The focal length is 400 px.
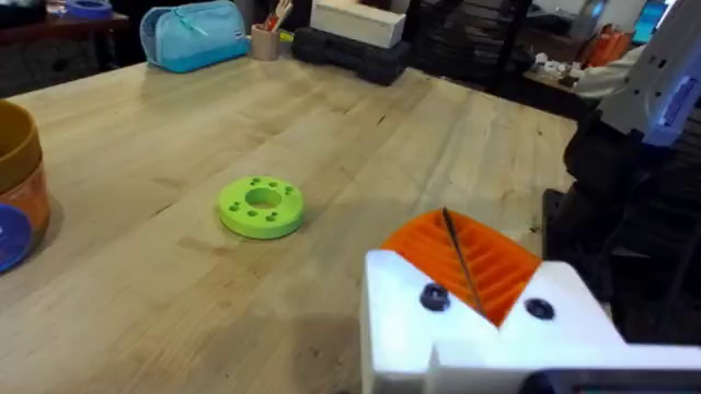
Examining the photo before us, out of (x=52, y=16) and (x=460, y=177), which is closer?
(x=460, y=177)

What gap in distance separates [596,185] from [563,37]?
6.461 ft

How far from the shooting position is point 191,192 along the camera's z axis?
438mm

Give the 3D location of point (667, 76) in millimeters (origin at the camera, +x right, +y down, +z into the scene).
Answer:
(283, -111, 353)

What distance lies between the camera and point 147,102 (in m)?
0.590

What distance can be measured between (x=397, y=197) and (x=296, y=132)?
195mm

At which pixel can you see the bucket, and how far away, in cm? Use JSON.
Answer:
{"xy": [22, 164], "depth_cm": 29.3}

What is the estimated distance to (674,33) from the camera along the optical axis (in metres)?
0.349

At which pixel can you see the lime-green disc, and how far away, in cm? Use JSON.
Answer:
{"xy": [261, 206], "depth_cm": 43.2}

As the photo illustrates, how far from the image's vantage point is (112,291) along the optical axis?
0.318 meters

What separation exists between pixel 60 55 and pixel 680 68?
3046mm

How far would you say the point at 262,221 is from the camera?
15.30 inches

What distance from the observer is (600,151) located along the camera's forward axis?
1.349 feet

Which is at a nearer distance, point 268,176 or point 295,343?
point 295,343

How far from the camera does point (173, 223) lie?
0.392 m

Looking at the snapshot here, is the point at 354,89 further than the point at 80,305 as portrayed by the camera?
Yes

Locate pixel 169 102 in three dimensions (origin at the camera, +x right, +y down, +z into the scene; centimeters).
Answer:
(-26.9, -14.9, 60.3)

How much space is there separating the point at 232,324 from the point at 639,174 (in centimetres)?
40.6

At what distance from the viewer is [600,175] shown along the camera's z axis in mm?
414
